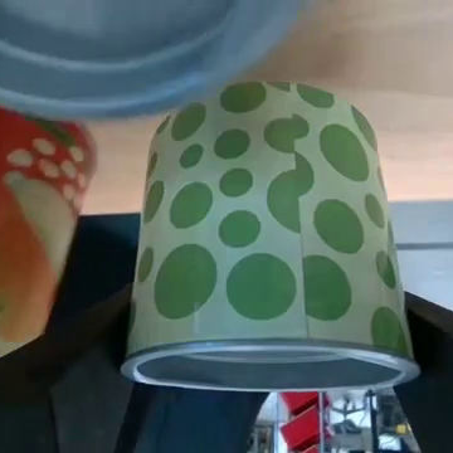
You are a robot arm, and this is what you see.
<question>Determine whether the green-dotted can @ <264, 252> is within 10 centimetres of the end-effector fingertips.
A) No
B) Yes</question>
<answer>B</answer>
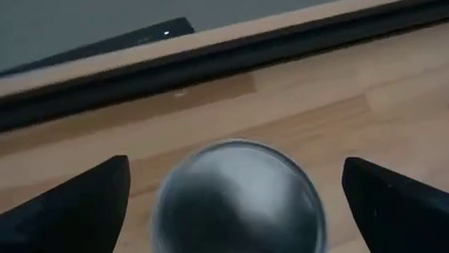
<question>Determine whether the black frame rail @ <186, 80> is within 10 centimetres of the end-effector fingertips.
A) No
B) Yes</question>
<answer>A</answer>
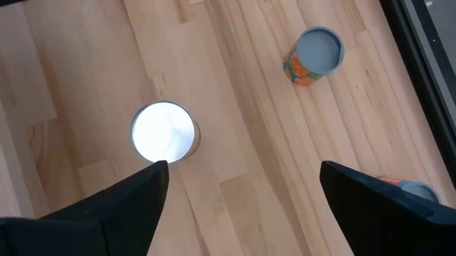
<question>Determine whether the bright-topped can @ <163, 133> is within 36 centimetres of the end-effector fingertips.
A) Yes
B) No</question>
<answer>A</answer>
